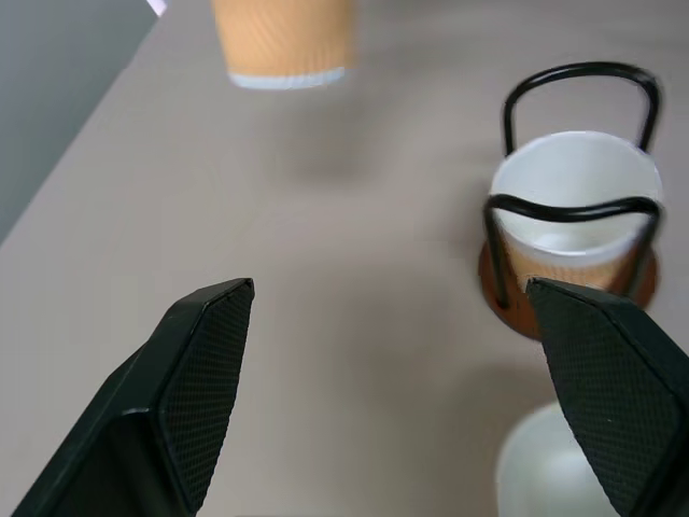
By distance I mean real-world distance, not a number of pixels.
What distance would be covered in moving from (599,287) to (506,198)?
0.073 m

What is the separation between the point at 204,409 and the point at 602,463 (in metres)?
0.071

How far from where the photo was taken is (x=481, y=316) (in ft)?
0.893

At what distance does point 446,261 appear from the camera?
30.0cm

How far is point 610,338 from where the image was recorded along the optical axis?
72 millimetres

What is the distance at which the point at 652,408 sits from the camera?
63 mm

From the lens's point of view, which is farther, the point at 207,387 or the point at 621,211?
the point at 621,211

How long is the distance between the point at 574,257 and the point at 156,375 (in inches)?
7.03

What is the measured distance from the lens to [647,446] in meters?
0.064

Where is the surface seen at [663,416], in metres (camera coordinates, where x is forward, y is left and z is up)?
(0.061, -0.046, -0.023)

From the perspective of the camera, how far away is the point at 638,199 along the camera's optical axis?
160 millimetres

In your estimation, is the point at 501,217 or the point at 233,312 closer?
the point at 233,312

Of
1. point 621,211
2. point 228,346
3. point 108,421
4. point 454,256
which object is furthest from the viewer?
point 454,256

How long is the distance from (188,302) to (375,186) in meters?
0.291

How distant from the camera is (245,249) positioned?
378 mm

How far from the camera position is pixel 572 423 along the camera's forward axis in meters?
0.085

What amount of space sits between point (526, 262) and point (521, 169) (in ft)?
0.155

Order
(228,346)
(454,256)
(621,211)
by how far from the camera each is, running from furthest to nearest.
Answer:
(454,256) → (621,211) → (228,346)

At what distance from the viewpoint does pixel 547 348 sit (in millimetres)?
96

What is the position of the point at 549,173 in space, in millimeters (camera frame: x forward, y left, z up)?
(218, -106, 45)

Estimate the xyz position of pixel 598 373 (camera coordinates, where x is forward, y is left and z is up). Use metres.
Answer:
(0.076, -0.046, -0.020)

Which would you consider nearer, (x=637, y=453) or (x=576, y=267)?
(x=637, y=453)
